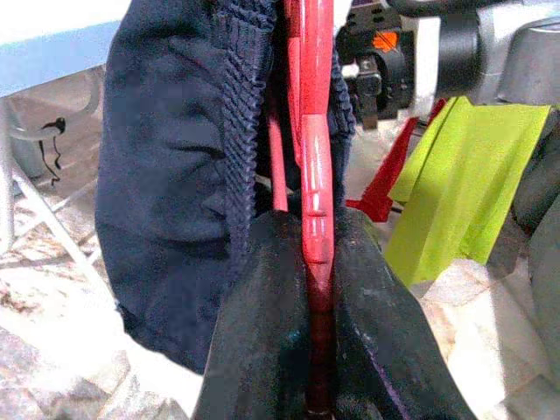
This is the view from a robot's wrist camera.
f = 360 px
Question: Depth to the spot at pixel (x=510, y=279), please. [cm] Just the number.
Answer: 110.3

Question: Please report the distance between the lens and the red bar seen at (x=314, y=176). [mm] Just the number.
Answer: 71

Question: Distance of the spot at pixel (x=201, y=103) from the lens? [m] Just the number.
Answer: 0.146

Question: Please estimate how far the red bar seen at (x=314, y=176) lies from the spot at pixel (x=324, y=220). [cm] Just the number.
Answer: 0.9

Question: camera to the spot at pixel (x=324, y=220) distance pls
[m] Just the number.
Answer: 0.071

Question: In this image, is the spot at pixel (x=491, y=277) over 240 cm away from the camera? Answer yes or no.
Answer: No

